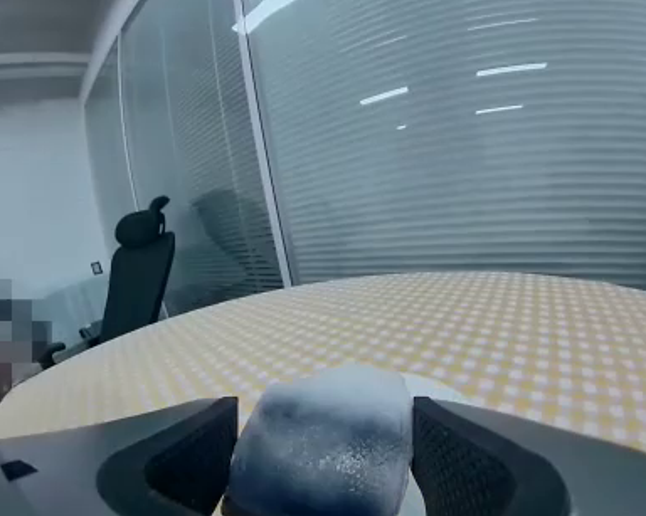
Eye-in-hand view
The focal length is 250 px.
[request] Which is closer to where the photo was taken from, the point at (352, 184) or the point at (460, 185)?
[reply] The point at (460, 185).
[request] closer one? the point at (389, 254) / the point at (182, 52)
[reply] The point at (389, 254).
[request] Estimate the distance from the camera to the point at (337, 136).
[reply] 59.2 centimeters.
[request] Which is at less depth: the point at (493, 384) or the point at (354, 91)?
[reply] The point at (493, 384).
[request] Please estimate how far the point at (352, 184) lies from the point at (493, 384).
[reply] 52.6 centimeters.
